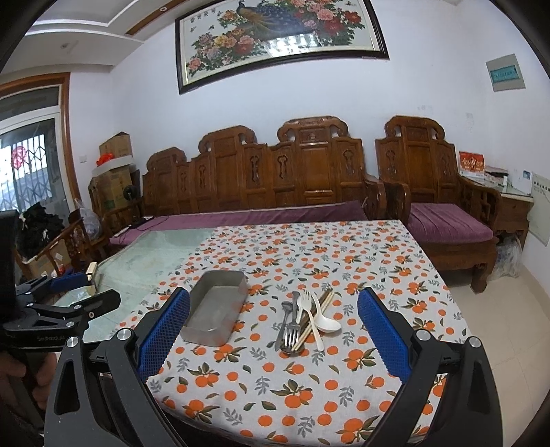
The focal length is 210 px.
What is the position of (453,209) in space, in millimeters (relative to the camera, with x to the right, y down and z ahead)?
(1208, -149, 1033)

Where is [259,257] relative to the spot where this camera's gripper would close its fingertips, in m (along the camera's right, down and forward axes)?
(-0.050, 0.047, 0.569)

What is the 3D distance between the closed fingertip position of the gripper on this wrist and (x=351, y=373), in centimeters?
28.5

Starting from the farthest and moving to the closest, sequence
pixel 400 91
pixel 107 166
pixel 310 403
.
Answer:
pixel 107 166 → pixel 400 91 → pixel 310 403

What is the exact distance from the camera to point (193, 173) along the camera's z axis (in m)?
1.740

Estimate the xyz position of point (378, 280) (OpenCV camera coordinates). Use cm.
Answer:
(27.4, 12.6, 49.5)

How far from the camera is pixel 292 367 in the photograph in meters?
0.318

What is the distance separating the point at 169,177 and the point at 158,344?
81.46 inches

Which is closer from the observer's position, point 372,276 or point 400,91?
point 372,276

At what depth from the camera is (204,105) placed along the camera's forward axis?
1.538 m

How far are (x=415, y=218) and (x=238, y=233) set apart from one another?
0.926 metres

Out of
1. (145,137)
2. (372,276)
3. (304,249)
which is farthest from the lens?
(145,137)

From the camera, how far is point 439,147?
3.721 feet

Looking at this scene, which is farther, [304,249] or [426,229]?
[426,229]

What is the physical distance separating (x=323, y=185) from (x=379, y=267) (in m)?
1.017

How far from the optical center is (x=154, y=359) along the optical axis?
0.068 m

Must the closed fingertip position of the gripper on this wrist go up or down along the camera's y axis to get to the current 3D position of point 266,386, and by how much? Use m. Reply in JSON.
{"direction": "down", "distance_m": 0.222}

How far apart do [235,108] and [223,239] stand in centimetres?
121.3

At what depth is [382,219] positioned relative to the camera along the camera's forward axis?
90.3 cm

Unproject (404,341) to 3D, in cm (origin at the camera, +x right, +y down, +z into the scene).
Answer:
(5.4, 4.5, 6.7)

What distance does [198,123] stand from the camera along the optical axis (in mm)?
1618

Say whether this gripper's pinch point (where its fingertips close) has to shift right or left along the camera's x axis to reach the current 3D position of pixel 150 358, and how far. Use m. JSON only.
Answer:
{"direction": "left", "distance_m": 0.053}

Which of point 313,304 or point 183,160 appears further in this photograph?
point 183,160

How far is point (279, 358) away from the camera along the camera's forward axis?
340 millimetres

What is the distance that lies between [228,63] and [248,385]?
2000mm

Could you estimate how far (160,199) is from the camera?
1894 millimetres

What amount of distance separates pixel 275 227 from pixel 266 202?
28.11 inches
